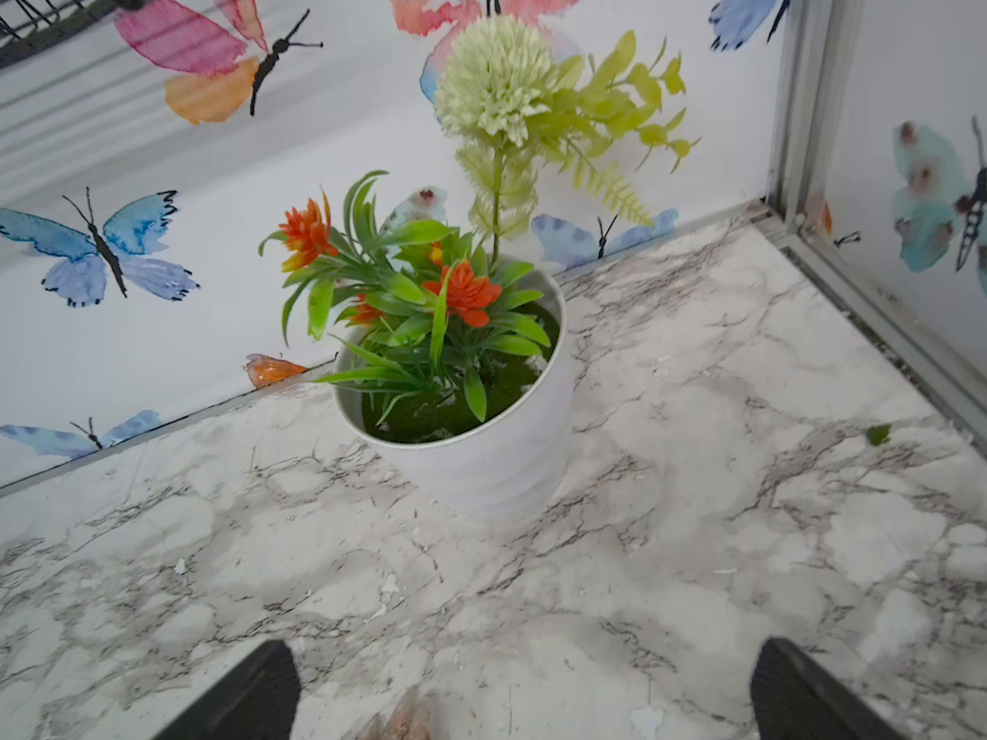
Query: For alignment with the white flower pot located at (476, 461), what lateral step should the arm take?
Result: My estimate is 1.8 cm left.
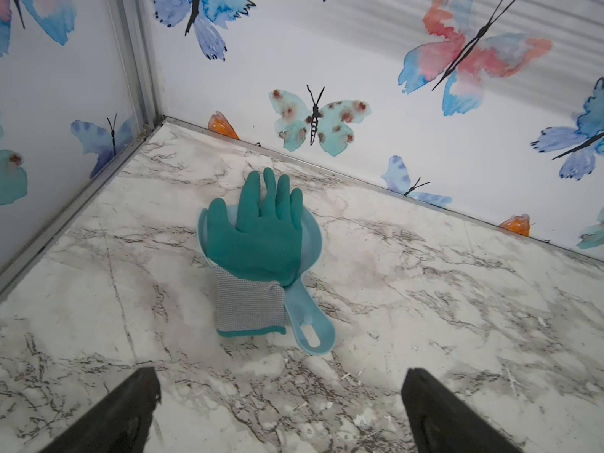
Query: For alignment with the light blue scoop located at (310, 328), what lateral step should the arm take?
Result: My estimate is 3.2 cm right.
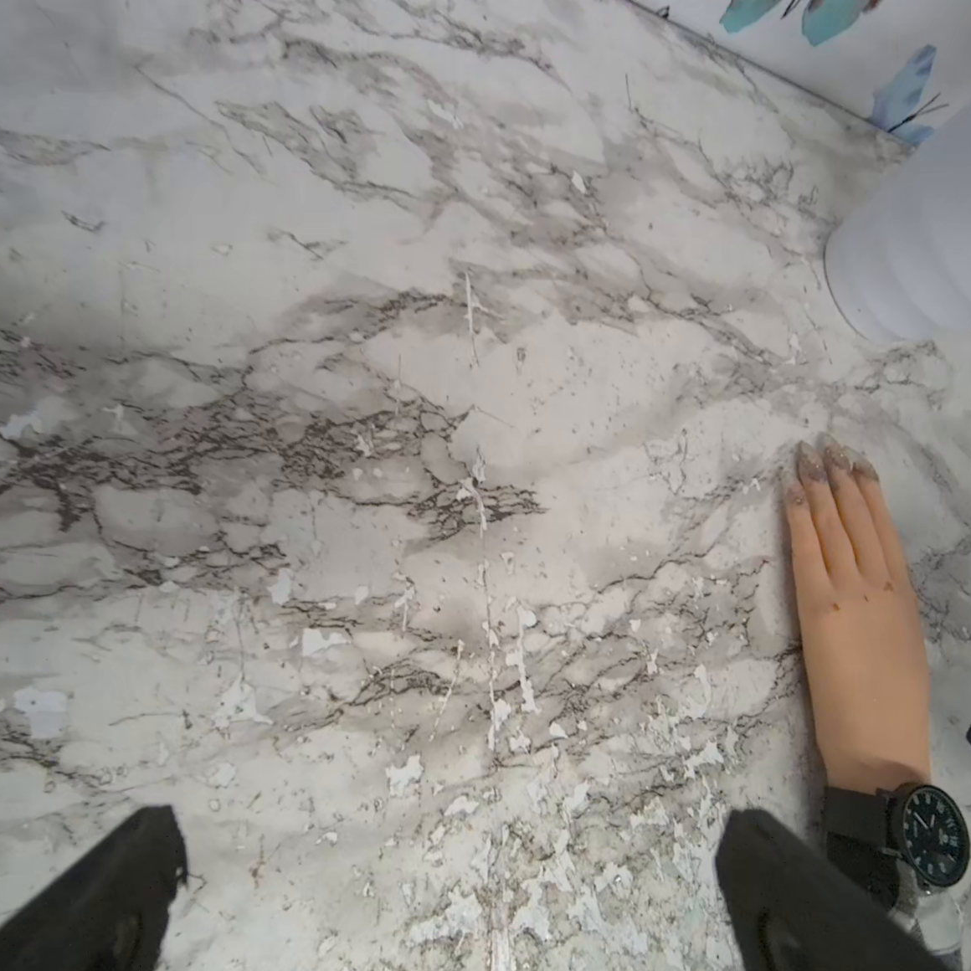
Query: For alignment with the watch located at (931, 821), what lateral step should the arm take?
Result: My estimate is 22.8 cm right.
